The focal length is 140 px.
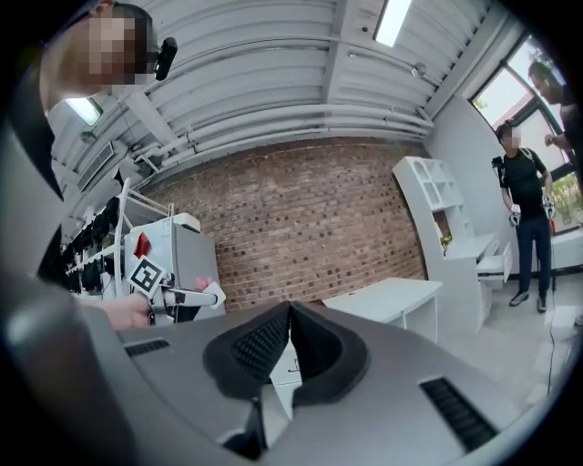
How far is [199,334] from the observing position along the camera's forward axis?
0.170 ft

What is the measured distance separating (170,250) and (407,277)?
2040 mm

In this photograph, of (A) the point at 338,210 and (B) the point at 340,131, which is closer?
(A) the point at 338,210

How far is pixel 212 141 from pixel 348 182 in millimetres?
1546

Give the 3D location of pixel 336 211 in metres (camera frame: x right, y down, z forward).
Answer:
(0.427, -0.215, 1.319)

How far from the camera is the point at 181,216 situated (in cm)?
75.6

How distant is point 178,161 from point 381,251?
2446 millimetres

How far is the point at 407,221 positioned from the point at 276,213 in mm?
1491

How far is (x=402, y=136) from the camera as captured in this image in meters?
1.631

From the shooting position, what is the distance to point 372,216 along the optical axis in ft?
4.336

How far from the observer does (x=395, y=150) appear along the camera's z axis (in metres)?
1.568

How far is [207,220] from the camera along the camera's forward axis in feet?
4.166

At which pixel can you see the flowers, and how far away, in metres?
(203, 283), 0.275 metres

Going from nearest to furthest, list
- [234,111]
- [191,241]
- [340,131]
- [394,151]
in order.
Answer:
[191,241] < [234,111] < [340,131] < [394,151]

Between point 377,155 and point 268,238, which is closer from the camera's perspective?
point 268,238

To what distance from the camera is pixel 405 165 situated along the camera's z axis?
1.184 meters

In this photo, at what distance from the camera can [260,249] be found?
122.3 centimetres

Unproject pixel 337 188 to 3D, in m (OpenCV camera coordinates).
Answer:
(0.464, -0.470, 1.376)
